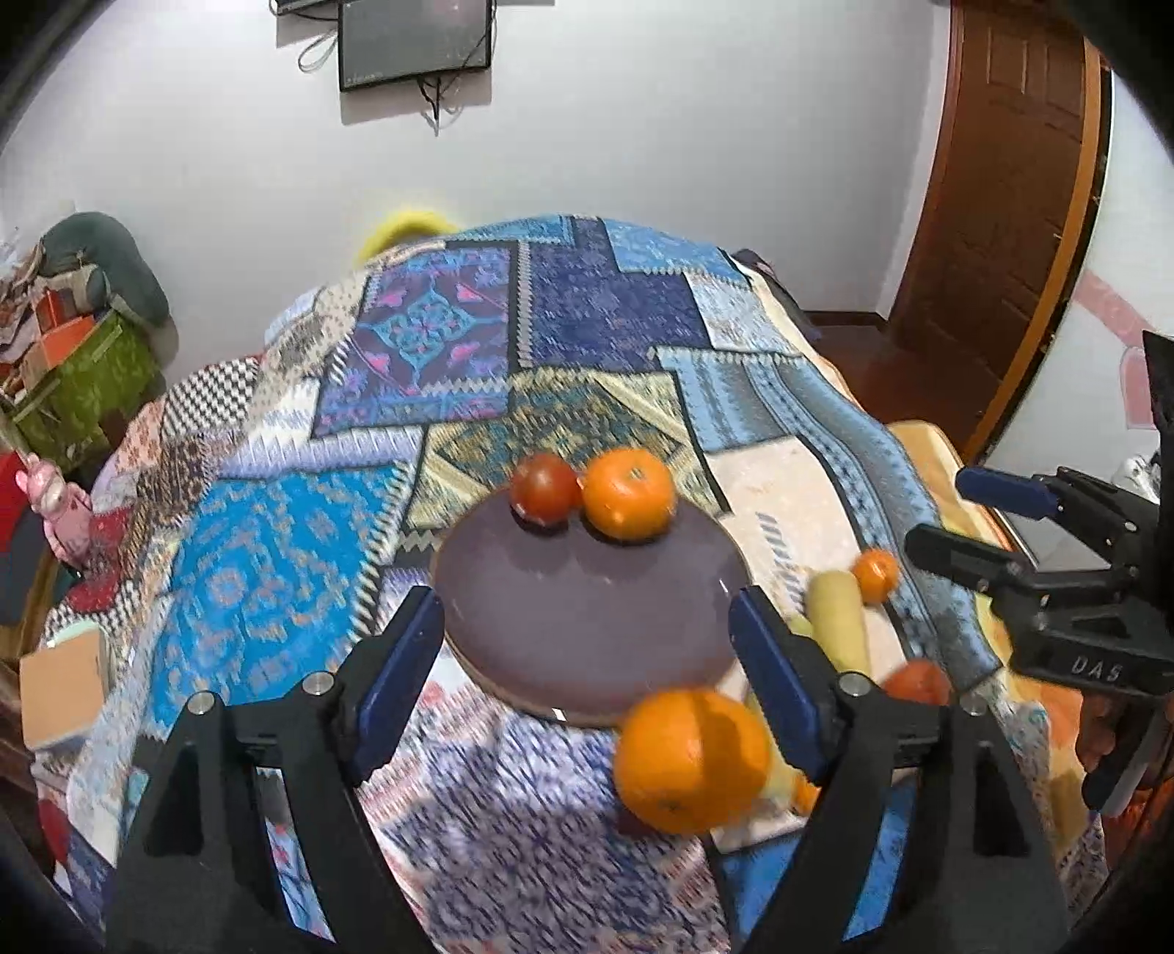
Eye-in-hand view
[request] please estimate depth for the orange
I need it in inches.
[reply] Approx. 11.1 inches
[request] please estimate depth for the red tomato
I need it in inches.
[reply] Approx. 11.1 inches
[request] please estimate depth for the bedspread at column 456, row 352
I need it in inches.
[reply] Approx. 17.1 inches
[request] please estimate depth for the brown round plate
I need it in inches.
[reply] Approx. 9.8 inches
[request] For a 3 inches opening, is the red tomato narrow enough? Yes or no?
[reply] Yes
